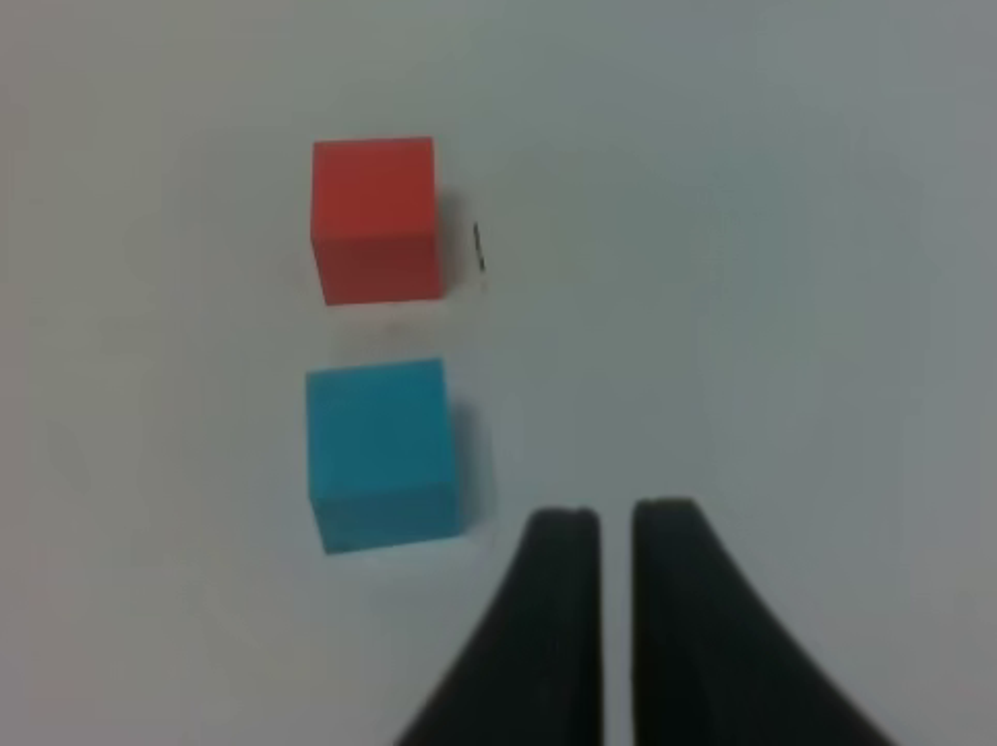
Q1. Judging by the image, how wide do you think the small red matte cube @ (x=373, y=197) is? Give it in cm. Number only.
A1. 3.9

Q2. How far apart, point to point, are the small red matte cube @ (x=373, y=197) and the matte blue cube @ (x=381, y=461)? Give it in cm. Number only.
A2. 9.2

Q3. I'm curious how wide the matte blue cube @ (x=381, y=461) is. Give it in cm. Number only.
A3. 4.0

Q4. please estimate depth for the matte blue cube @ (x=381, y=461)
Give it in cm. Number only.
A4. 34.4

